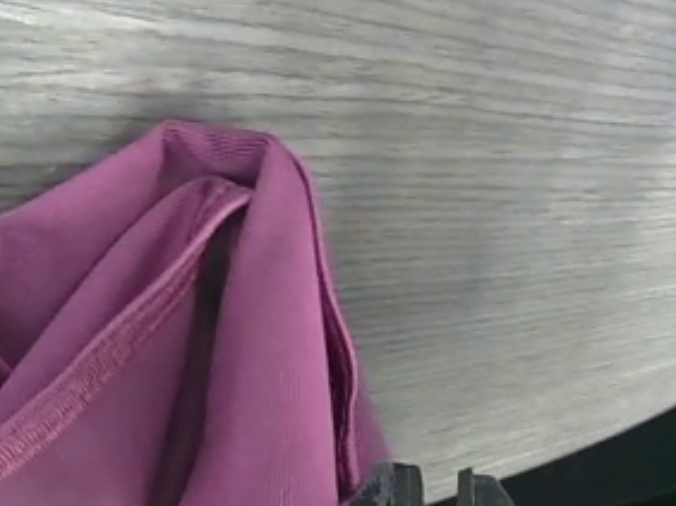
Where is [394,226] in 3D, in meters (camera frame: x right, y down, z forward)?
(0.012, -0.005, 0.203)

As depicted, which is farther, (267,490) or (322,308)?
(322,308)

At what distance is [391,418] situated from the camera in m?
0.227

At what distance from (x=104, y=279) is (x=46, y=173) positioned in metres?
0.020

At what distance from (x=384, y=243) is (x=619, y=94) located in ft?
0.266

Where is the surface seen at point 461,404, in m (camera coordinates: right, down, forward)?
(0.033, 0.040, 0.244)

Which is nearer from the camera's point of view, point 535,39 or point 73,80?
point 73,80

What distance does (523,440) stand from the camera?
0.271 metres

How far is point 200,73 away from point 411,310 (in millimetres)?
80

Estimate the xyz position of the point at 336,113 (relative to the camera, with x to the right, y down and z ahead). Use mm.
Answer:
(0, -26, 183)

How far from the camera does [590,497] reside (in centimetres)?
15.9

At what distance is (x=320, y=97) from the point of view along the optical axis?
0.179m

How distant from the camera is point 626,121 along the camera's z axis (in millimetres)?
245

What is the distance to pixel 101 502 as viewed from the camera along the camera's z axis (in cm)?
14.3

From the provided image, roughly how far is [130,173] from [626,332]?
0.607ft

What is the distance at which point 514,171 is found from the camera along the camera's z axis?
0.223 meters

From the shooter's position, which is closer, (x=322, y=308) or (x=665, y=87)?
(x=322, y=308)

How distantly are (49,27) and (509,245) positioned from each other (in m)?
0.125

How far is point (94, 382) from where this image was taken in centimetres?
14.0

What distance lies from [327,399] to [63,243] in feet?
0.151

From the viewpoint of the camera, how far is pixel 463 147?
0.684 feet

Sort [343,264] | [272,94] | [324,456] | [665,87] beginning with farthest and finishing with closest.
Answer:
[665,87], [343,264], [272,94], [324,456]

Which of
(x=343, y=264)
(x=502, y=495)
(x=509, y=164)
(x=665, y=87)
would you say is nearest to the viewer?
(x=502, y=495)
